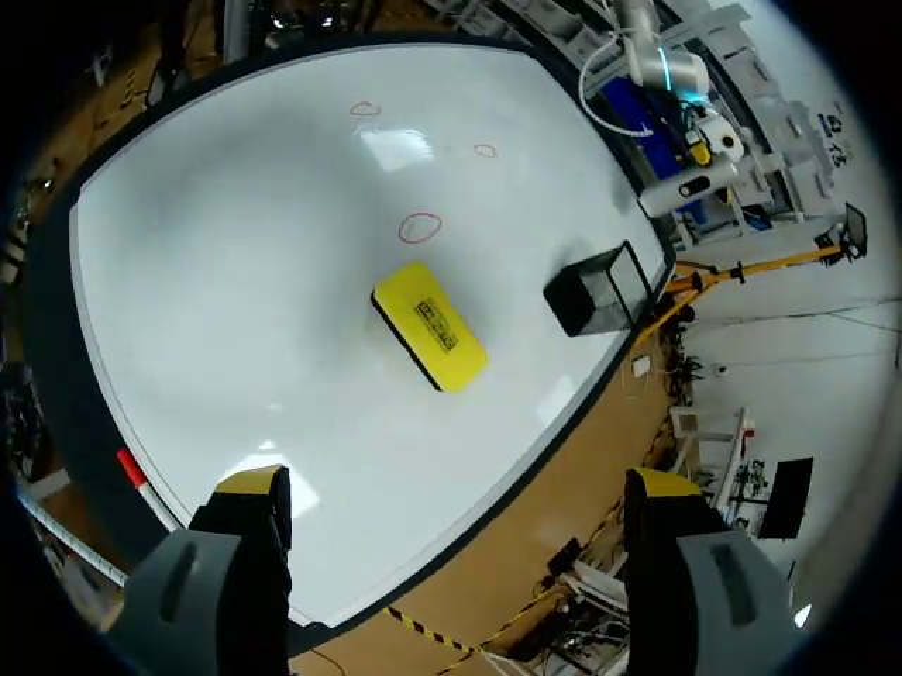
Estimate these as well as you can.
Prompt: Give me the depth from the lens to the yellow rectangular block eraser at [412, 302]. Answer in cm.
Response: 23.3 centimeters

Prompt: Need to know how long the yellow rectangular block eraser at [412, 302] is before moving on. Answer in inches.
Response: 4.3 inches

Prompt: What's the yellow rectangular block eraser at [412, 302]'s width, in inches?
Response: 2.1 inches

